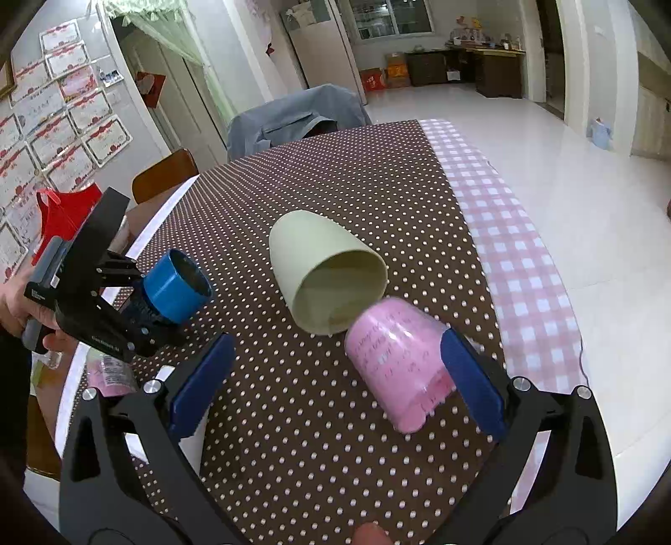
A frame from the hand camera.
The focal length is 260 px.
Tell me the distance from the camera to the spot at pixel <149, 80>.
[1] 2.756m [2] 1.382m
=> [2] 1.382m
Which object, the spot at pixel <342, 139> or the spot at pixel <523, 425>, has more distance to the camera?
[1] the spot at pixel <342, 139> [2] the spot at pixel <523, 425>
=> [1] the spot at pixel <342, 139>
From this vantage point, how far off is the spot at pixel <519, 234>?
[1] 0.112m [2] 0.158m [3] 0.079m [4] 0.223m
=> [4] 0.223m
Check whether the distance from the camera to the spot at pixel <302, 60> exceeds 4m.
[1] Yes [2] No
=> [2] No
For the spot at pixel <142, 162> and the spot at pixel <526, 299>, how much farther from the camera is the first?
[1] 0.433m [2] 0.910m
=> [2] 0.910m
